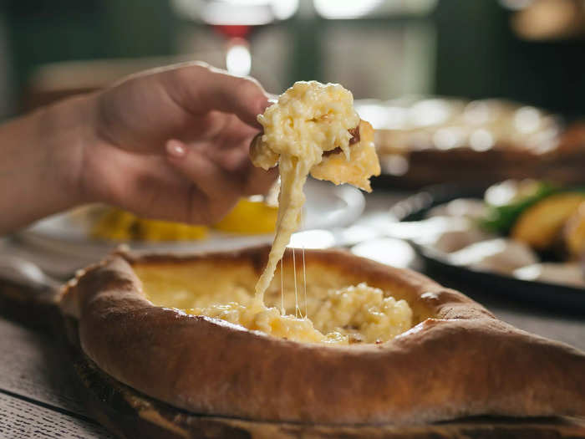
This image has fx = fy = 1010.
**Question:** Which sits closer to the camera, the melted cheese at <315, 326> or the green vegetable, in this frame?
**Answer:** the melted cheese

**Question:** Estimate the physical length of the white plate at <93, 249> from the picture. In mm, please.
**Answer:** 264 millimeters

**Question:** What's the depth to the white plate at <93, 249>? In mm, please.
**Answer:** 726 millimeters

